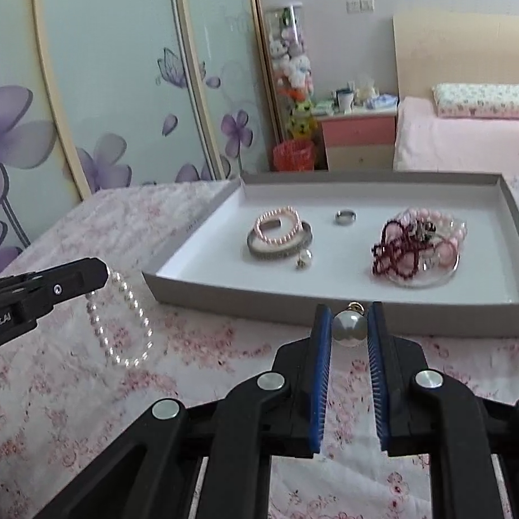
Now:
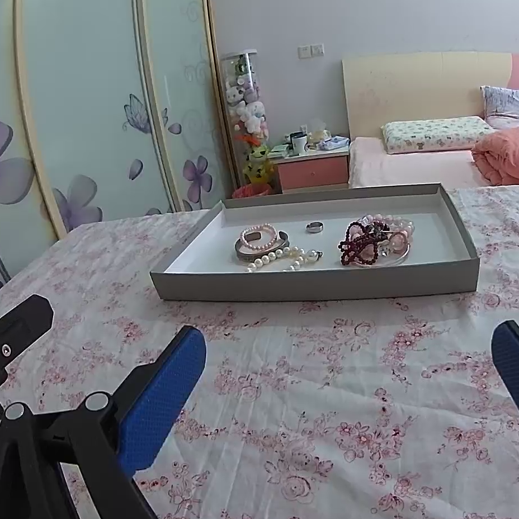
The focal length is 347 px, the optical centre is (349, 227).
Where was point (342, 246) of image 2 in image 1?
[376, 250]
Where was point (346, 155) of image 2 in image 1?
[394, 116]
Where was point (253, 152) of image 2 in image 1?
[297, 108]
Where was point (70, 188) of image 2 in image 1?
[96, 147]
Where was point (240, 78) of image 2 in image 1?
[284, 31]
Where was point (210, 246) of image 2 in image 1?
[221, 233]
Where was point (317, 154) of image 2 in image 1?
[364, 113]
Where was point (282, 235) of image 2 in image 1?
[305, 226]
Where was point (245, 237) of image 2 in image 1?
[261, 227]
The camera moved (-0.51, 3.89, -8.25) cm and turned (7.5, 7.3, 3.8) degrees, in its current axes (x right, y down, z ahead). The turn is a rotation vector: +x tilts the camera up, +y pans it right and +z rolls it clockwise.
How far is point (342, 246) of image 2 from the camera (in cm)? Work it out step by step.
Match in image 1: (376, 250)
Lens distortion: small
Without the rotation = (376, 250) rotated by (-7.5, -7.3, -3.8) degrees = (335, 296)
Parallax in y = 296 − 246 = 50 px
Pixels from centre = 296 − 227 = 69 px
Depth = (focal length × move down − pixels from centre × move ahead) / parallax = (347 × 3.89 − 69 × (-8.25)) / 50 = (1349.83 − (-569.25)) / 50 = 1919.08 / 50 = 38.4 cm
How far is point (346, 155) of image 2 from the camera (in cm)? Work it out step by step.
Match in image 1: (394, 116)
Lens distortion: small
Without the rotation = (394, 116) rotated by (-7.5, -7.3, -3.8) degrees = (343, 164)
Parallax in y = 164 − 155 = 9 px, too small to triangulate
Depth ≈ 205.1 cm
